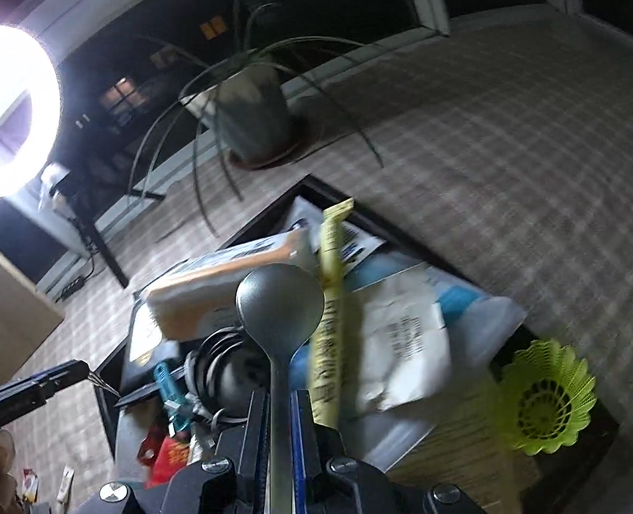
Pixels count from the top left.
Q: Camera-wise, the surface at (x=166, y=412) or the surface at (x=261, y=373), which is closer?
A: Of the two, the surface at (x=166, y=412) and the surface at (x=261, y=373), the one nearest the camera is the surface at (x=261, y=373).
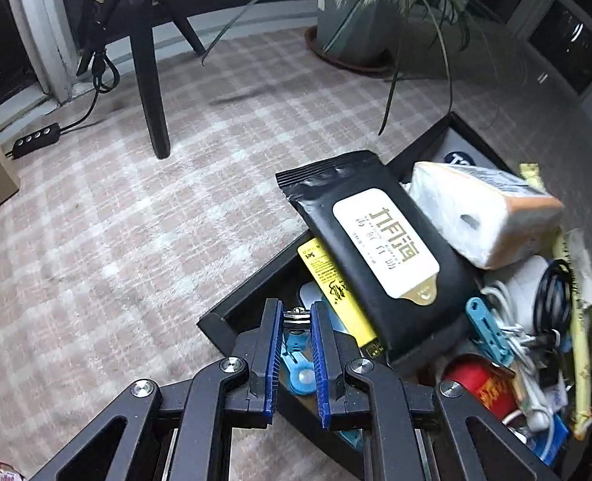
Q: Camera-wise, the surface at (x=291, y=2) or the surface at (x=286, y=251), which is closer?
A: Of the two, the surface at (x=291, y=2) and the surface at (x=286, y=251), the one nearest the camera is the surface at (x=286, y=251).
